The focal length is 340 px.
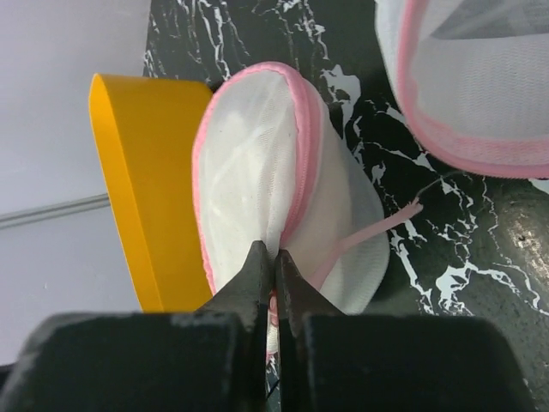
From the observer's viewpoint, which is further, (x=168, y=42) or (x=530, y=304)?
(x=168, y=42)

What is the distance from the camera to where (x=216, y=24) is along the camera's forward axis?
349 mm

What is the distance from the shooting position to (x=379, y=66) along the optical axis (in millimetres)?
199

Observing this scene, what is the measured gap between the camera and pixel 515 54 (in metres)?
0.114

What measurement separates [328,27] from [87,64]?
19.98 inches

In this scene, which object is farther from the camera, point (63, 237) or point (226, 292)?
point (63, 237)

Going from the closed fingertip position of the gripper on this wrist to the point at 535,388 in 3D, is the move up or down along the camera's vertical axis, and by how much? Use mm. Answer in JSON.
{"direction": "down", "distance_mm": 71}

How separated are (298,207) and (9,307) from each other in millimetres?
985

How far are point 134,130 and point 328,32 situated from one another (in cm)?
19.7

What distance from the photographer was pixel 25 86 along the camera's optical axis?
553 mm

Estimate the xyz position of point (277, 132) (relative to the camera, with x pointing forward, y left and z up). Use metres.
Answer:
(0.145, 0.000, 0.033)

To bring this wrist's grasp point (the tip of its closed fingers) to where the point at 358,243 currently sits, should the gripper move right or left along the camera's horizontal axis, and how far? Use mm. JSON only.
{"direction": "right", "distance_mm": 46}

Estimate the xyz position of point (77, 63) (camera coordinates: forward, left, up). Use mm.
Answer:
(552, 333, 243)

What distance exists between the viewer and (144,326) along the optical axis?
33 mm

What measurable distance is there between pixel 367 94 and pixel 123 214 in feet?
1.357

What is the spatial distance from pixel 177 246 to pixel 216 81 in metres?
0.190

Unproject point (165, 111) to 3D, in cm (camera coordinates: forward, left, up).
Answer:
(33.5, 11.3, 9.9)

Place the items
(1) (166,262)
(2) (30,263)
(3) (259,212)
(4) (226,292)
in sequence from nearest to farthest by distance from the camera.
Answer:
(4) (226,292) < (3) (259,212) < (1) (166,262) < (2) (30,263)

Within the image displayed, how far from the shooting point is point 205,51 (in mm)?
385

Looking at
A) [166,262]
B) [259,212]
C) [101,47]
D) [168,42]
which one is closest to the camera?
[259,212]

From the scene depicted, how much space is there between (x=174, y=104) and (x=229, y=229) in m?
0.225

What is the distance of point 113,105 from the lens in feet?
1.003

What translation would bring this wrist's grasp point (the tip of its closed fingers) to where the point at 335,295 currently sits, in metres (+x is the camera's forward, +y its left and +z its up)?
(0.044, -0.035, -0.030)

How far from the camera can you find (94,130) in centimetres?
47.1

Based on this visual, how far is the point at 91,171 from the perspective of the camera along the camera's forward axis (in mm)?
869

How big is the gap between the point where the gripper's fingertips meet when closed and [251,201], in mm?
25
